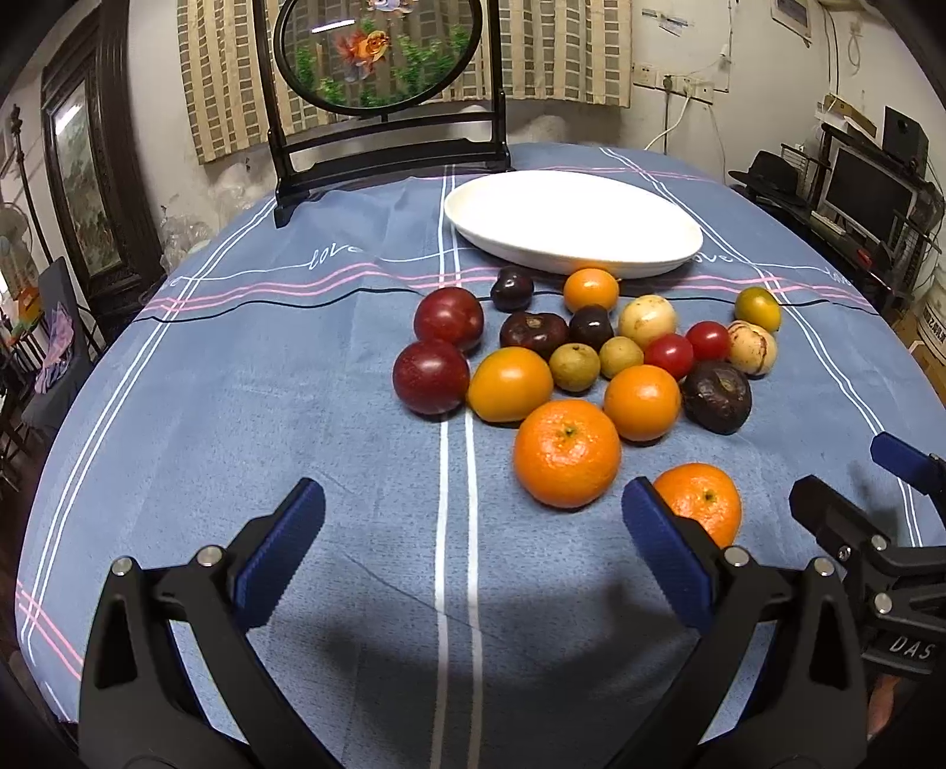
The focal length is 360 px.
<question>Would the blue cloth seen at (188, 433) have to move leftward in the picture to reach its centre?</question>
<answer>no</answer>
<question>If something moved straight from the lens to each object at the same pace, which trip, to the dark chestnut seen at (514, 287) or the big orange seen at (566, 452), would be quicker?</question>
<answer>the big orange</answer>
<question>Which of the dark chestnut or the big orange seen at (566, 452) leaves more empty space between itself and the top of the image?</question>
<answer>the big orange</answer>
